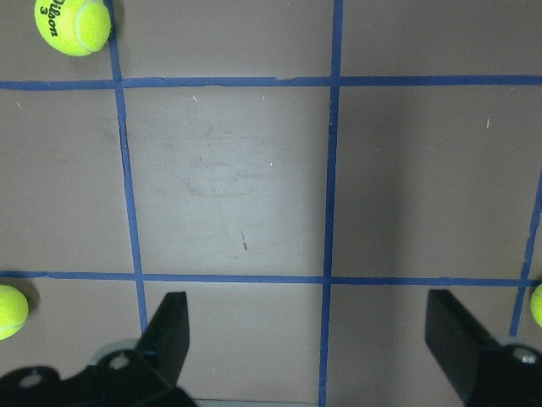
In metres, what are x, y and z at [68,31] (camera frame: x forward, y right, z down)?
(0.364, -0.194, -0.157)

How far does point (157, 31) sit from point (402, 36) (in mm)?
255

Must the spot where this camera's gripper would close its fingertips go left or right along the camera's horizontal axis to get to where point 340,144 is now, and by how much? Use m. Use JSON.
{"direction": "right", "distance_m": 0.059}

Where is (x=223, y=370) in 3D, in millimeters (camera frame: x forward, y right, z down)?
(540, -75, 229)

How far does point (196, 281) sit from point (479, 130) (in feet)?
1.236

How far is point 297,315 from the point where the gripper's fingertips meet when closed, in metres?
0.366

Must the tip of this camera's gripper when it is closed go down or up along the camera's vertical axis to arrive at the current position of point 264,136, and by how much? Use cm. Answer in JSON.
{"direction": "up", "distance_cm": 11.2}

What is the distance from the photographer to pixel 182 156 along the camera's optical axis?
455 mm

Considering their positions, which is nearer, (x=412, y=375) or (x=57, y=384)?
(x=57, y=384)

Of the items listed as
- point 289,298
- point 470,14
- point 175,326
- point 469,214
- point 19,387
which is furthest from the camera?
point 289,298

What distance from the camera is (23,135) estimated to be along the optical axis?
45.5 centimetres

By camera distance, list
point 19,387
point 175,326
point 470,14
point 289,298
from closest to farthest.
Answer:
point 19,387
point 175,326
point 470,14
point 289,298

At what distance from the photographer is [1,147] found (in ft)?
1.512

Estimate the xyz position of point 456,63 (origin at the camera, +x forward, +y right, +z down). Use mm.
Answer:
(412, 186, -145)

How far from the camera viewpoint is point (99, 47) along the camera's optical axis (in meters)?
0.397

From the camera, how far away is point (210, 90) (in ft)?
1.415

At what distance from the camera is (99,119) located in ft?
1.464

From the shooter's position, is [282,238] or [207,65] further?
[282,238]

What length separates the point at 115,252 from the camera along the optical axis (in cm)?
49.5

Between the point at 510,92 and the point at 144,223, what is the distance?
437 millimetres

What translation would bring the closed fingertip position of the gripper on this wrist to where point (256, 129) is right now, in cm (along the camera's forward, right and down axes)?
(28.2, -3.6, -12.0)

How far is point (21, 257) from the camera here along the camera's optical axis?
1.649ft

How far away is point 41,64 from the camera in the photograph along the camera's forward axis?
16.96 inches

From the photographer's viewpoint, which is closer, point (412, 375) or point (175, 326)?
point (175, 326)

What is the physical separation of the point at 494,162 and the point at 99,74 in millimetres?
446

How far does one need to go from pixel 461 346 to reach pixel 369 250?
0.368m

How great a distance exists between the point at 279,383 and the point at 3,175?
0.438 metres
